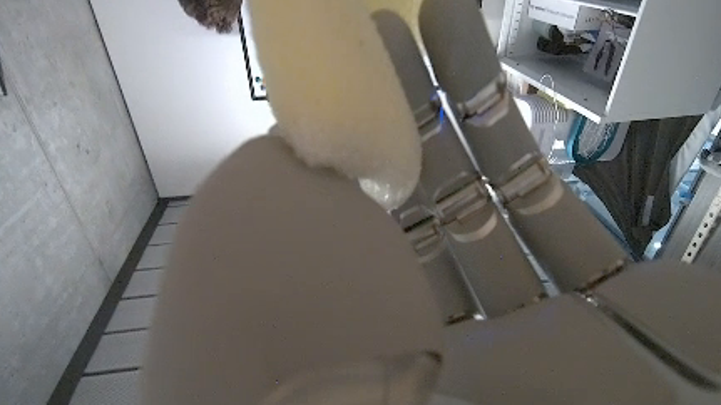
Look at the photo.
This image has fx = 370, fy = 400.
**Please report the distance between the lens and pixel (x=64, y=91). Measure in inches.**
~65.8 inches

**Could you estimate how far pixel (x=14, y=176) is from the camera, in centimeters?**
~134.1 centimeters

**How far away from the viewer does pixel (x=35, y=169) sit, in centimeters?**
~145.0 centimeters

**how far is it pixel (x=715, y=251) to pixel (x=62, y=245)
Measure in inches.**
~104.8 inches

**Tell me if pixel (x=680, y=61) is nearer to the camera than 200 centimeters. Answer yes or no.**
Yes

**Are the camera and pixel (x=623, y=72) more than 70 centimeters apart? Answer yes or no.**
Yes

